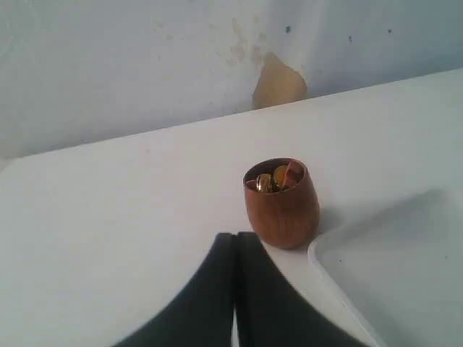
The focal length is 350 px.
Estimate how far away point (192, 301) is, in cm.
7.5
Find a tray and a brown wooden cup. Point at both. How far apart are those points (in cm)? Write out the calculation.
Tray: pixel (398, 267), depth ≈ 31.7 cm
Brown wooden cup: pixel (281, 203), depth ≈ 33.4 cm
Offset across the image ≈ 11.4 cm
Depth offset = 33.4 - 31.7 = 1.7 cm
Straight-line distance = √(offset across the image² + depth offset²) = √(11.4² + 1.7²) = 11.5 cm
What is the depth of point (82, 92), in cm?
76.1
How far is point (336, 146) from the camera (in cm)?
52.7
